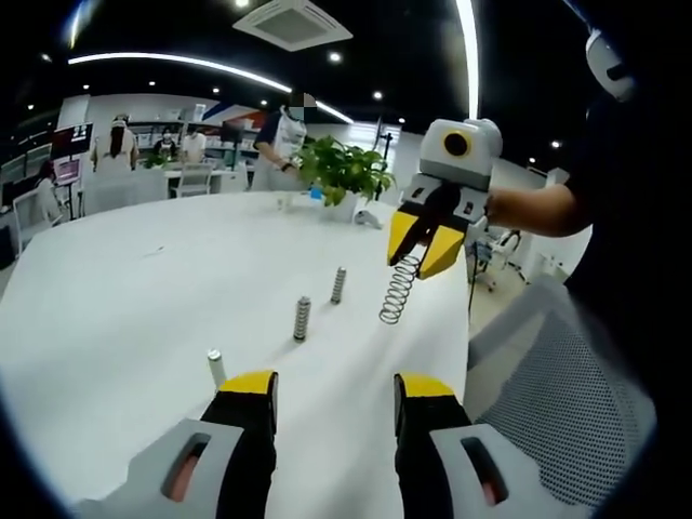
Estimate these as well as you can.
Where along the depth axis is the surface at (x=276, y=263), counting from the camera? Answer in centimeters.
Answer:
44 cm
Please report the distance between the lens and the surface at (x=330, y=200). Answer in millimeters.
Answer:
821 mm
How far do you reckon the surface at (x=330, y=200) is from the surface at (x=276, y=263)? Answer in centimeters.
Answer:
46 cm
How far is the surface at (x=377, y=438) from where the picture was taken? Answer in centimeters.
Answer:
16 cm
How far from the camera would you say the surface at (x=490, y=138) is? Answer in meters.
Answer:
0.17 m
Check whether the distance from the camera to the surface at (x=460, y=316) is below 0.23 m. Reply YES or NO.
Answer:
NO
